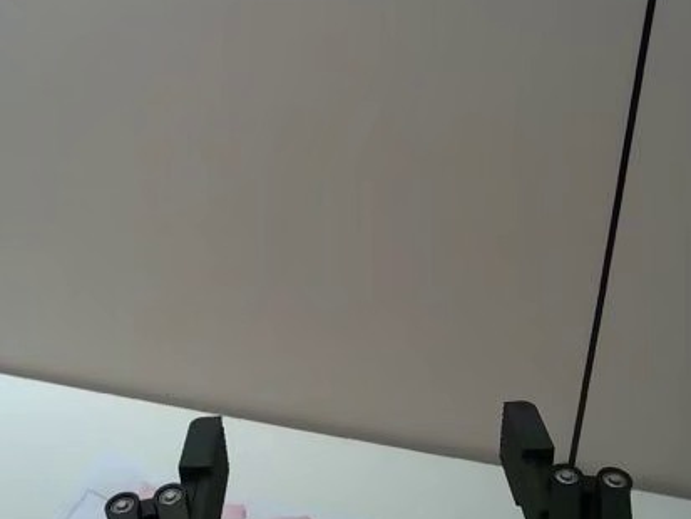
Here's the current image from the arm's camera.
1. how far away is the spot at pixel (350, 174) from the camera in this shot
41 cm
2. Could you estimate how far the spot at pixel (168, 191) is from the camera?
46 cm
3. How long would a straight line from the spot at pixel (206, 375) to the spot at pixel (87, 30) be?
26 cm
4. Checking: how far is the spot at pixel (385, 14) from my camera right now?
37 cm
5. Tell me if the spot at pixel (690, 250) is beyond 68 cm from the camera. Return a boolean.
False
